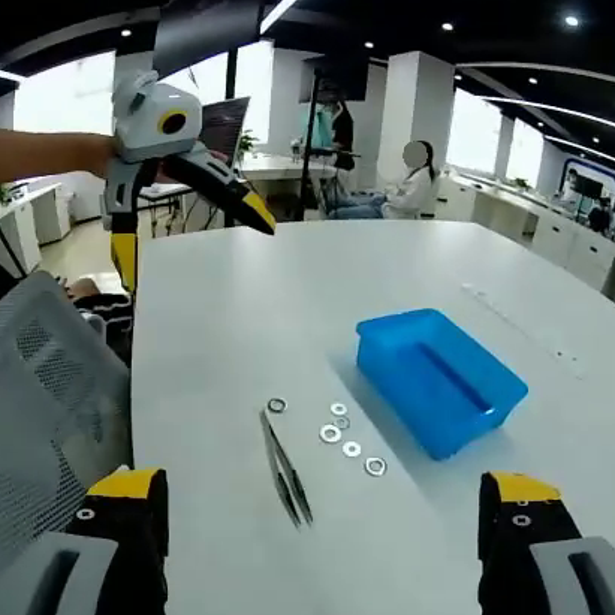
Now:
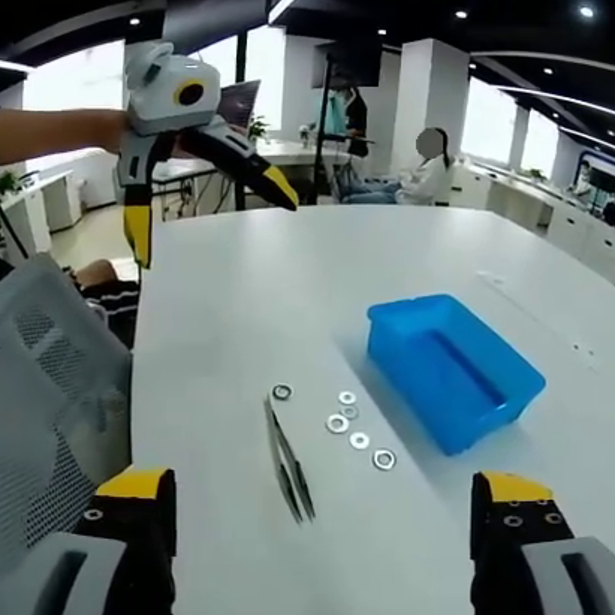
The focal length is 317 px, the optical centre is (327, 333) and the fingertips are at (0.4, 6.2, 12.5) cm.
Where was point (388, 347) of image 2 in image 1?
[376, 360]
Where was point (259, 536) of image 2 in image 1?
[259, 542]
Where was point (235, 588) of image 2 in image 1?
[237, 593]
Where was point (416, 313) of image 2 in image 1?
[403, 327]
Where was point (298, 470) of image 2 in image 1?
[295, 478]
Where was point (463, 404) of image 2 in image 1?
[449, 412]
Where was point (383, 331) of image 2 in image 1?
[371, 345]
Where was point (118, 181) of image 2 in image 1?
[105, 207]
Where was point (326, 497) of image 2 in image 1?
[322, 503]
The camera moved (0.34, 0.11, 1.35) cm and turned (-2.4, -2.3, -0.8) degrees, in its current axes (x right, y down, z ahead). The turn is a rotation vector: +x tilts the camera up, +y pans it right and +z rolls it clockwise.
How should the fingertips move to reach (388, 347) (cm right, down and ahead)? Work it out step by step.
Same point in image 1: (376, 360)
Lens distortion: small
Corrected for the turn = (376, 360) rotated by (2.4, 2.3, 0.8) degrees = (389, 348)
Parallax in x = 389 − 388 = 1 px, too small to triangulate
Depth ≈ 30.8 cm
Right of the camera = (x − centre x) × depth ÷ focal length = (388 − 327) × 30.8 ÷ 317 = 5.9 cm
Down from the camera = (y − centre y) × depth ÷ focal length = (347 − 333) × 30.8 ÷ 317 = 1.4 cm
From the fingertips = (right, down, depth) − fingertips = (5.9, 1.4, 30.8) − (0.4, 6.2, 12.5) = (5.5, -4.8, 18.3) cm
If I closed now, would that point be between the fingertips? no
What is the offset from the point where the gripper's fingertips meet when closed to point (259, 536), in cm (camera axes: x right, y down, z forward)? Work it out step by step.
Same point in image 1: (259, 542)
Lens distortion: too large to triangulate
Depth ≈ 18.3 cm
Right of the camera ≈ -4.7 cm
Down from the camera ≈ 14.1 cm
From the fingertips = (right, down, depth) − fingertips = (-4.7, 14.1, 18.3) − (0.4, 6.2, 12.5) = (-5.1, 7.9, 5.8) cm
If I closed now, would that point be between the fingertips? no
